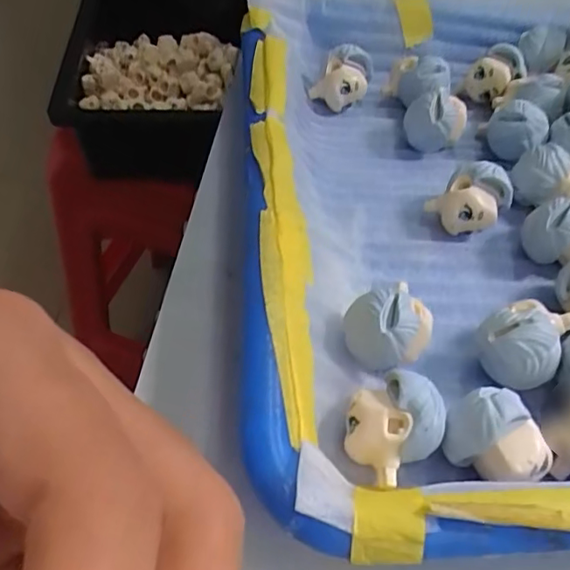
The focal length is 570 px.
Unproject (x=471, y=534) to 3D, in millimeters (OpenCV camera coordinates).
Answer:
(40, 54, 122)

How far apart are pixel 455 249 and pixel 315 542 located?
0.125 metres

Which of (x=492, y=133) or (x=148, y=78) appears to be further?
(x=148, y=78)

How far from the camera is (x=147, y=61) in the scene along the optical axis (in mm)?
575

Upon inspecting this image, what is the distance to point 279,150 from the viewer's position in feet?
0.643

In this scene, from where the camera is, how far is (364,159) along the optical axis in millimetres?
236

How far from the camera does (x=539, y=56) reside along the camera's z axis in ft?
0.863

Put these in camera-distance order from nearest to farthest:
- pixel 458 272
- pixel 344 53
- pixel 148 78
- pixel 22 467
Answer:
pixel 22 467
pixel 458 272
pixel 344 53
pixel 148 78

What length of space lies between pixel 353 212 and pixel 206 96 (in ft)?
1.230

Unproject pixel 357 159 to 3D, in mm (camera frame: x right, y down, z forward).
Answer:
(30, -52, 235)

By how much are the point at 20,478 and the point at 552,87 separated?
0.828 feet

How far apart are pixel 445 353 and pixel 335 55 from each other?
0.141 meters

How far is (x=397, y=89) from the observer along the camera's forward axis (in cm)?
26.0

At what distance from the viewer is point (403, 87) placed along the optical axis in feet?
0.838

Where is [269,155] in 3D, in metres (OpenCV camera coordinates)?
(-0.005, -0.045, 0.196)

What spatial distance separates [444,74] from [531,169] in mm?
65

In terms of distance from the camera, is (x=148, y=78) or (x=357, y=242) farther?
(x=148, y=78)

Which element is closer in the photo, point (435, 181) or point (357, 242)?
point (357, 242)

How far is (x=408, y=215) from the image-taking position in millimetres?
218

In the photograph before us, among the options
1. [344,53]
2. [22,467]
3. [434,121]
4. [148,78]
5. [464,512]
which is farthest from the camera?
[148,78]

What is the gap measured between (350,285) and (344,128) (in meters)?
0.092

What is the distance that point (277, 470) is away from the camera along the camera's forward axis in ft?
0.423

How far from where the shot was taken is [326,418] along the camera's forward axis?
15.6 cm
